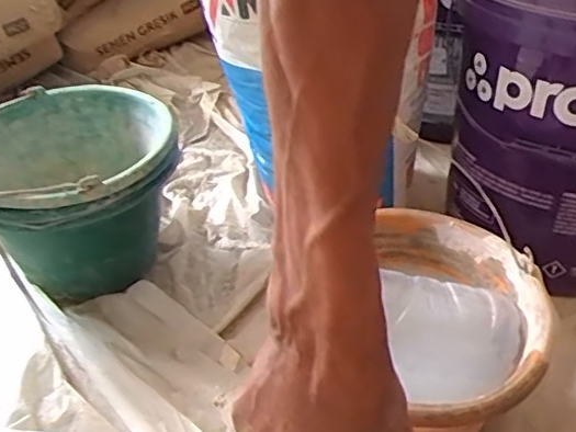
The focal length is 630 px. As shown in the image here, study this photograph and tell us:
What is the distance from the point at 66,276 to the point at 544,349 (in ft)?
1.814

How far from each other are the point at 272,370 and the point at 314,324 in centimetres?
3.9

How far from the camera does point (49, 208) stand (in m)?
0.661

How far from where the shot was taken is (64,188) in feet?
2.146

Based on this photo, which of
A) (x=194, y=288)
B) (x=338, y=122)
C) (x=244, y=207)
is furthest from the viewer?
(x=244, y=207)

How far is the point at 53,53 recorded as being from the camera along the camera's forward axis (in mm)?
1283

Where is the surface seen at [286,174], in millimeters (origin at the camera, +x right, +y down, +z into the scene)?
(0, -18, 284)

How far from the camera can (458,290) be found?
570 mm

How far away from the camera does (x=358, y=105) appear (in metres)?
0.266

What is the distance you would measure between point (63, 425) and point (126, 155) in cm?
38.0

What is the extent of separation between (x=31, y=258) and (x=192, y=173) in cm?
33.2

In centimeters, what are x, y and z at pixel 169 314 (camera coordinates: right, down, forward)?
(-14.0, 11.6, 74.8)

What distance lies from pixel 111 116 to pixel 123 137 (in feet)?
0.103

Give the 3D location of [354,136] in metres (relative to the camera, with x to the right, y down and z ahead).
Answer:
(0.028, -0.034, 0.268)

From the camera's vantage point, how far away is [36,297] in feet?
2.623

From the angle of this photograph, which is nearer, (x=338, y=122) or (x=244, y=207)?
(x=338, y=122)

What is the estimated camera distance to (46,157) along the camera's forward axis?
32.74 inches

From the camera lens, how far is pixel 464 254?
64.5cm

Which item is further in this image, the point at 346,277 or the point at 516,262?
the point at 516,262

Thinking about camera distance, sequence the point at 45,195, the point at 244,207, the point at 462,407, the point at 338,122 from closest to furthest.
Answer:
the point at 338,122, the point at 462,407, the point at 45,195, the point at 244,207

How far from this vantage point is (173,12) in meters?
1.381

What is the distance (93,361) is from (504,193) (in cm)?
50.3

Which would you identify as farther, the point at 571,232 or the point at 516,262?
the point at 571,232
